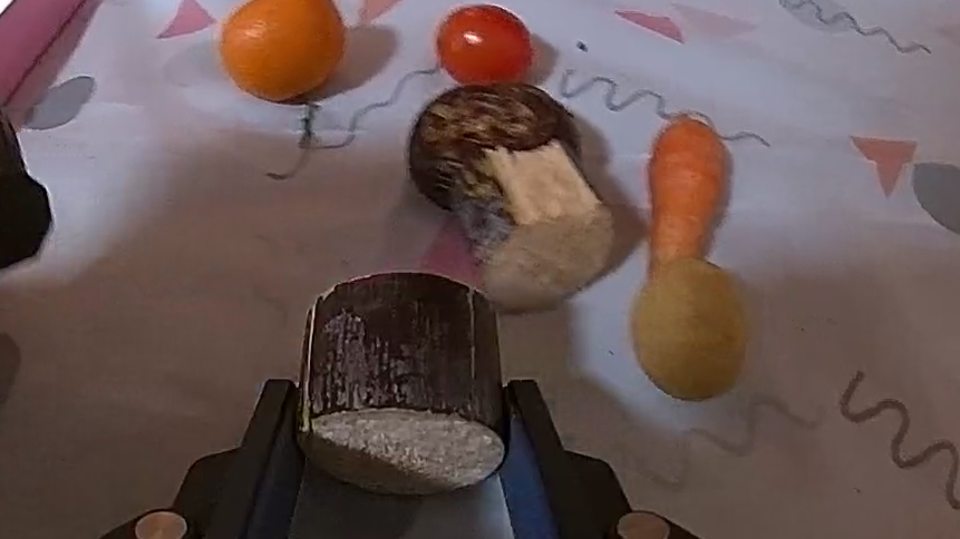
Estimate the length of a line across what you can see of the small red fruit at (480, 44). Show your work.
Actual size ≈ 3.0 cm
Endpoints: (436, 44), (532, 44)
Size in pixels = 532 - 436 = 96 px
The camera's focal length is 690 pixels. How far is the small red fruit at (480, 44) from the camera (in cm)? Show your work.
Depth = focal length * actual size / size in pixels = 690 * 3.0 / 96 = 21.6 cm
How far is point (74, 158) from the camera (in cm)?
20.9
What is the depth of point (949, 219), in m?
0.15
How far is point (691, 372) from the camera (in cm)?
12.1
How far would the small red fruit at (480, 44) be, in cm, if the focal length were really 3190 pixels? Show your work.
Depth = focal length * actual size / size in pixels = 3190 * 3.0 / 96 = 99.7 cm
